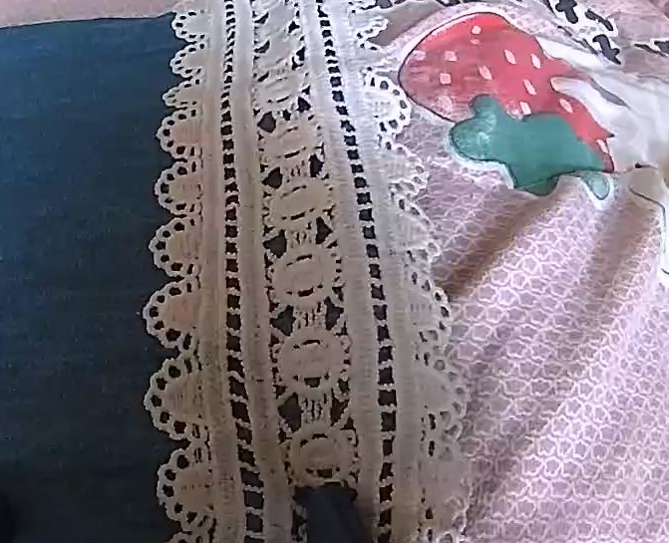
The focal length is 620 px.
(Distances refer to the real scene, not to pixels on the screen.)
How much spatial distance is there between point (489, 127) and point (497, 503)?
0.363 feet

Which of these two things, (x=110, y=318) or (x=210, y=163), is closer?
(x=110, y=318)

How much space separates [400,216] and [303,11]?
0.09 m

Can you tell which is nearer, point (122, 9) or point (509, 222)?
point (509, 222)

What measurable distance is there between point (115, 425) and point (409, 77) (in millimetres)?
147

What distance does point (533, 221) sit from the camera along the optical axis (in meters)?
0.16

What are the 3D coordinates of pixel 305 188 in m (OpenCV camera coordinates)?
(-0.006, -0.019, 0.144)

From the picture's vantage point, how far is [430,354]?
0.12m

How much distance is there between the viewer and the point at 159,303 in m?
0.13

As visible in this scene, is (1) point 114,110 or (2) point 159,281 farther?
(1) point 114,110

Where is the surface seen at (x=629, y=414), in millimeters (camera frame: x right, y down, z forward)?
(75, 32, 136)

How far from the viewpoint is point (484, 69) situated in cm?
20.6

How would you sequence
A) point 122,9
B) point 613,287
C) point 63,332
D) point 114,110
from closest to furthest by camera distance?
point 63,332 < point 613,287 < point 114,110 < point 122,9

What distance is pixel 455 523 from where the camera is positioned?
10.8cm

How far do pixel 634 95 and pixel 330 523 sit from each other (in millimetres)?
230

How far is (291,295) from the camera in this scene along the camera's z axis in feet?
0.42

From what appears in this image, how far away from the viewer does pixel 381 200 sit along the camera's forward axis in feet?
0.46

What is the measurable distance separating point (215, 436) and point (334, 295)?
0.124 ft

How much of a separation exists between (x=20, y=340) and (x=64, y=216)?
3.7 centimetres

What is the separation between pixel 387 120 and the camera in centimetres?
15.9

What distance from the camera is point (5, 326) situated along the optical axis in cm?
12.5

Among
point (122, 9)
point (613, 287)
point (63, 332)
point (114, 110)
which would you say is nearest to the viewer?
point (63, 332)

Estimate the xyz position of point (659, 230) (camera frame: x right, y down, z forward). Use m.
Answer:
(0.099, -0.015, 0.165)
